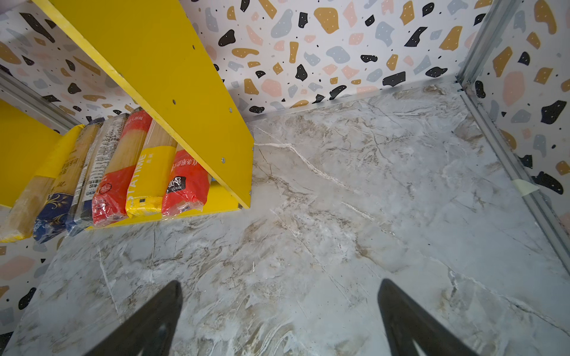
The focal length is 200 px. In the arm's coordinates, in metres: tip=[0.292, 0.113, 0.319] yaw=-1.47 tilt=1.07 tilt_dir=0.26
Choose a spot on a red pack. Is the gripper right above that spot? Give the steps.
Red pack: pixel (188, 179)
Spot straight below the gripper: (329, 308)
Offset right in the image ≈ -0.180 m
Offset up in the image ≈ 0.160 m
Image right, in the arm's axes = (cos(yaw), sin(yaw)) = (cos(-1.47), sin(-1.47)) = (0.101, -0.995)
Image up, in the arm's axes = (-sin(yaw), cos(yaw)) = (0.995, 0.101)
Move = offset right × image right + offset up × image up = -0.180 × (0.101, -0.995) + 0.160 × (0.995, 0.101) = (0.141, 0.195) m
Target = tip + move = (0.292, 0.113) + (0.141, 0.195) = (0.433, 0.308) m
Length of the move = √(0.141² + 0.195²) = 0.241 m
Lined up (within 0.02 m)? 0.241 ≥ 0.02, so no
